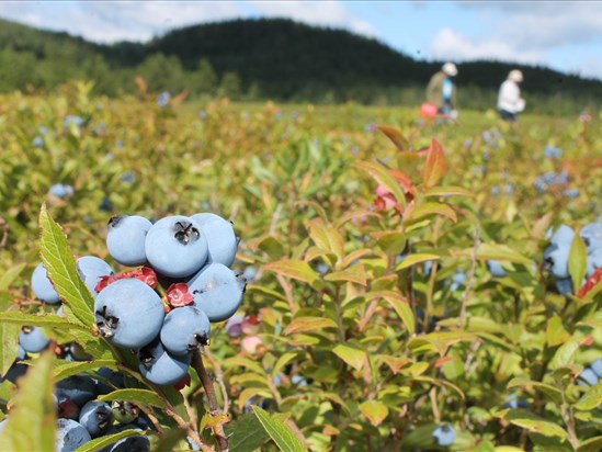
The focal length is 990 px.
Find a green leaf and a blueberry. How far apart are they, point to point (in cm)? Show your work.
Green leaf: at (64, 269), depth ~ 14.2 cm
Blueberry: at (128, 313), depth ~ 13.6 cm
Offset in the image plane ~ 1.2 cm
Depth offset = 14.2 - 13.6 = 0.6 cm
Straight-line distance = sqrt(offset in the image plane**2 + depth offset**2) = sqrt(1.2**2 + 0.6**2) = 1.3 cm
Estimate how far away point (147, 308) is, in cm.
13.8
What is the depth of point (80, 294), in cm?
14.5
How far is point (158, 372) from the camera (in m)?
0.143
